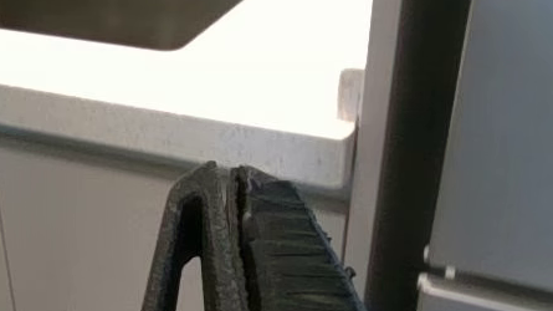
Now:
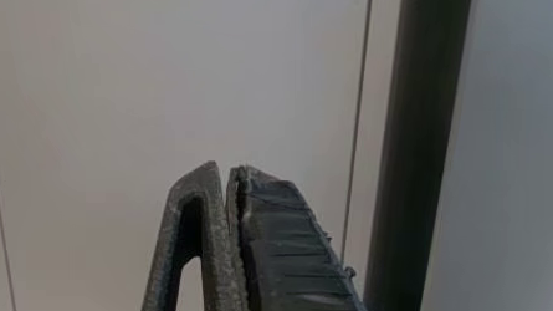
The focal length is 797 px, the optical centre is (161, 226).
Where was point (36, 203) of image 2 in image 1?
out of view
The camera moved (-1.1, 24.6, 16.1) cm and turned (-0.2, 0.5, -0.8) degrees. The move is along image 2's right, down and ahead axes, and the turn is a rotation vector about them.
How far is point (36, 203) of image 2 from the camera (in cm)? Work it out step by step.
Match in image 1: out of view, so can't triangulate
Depth ≈ 72.0 cm
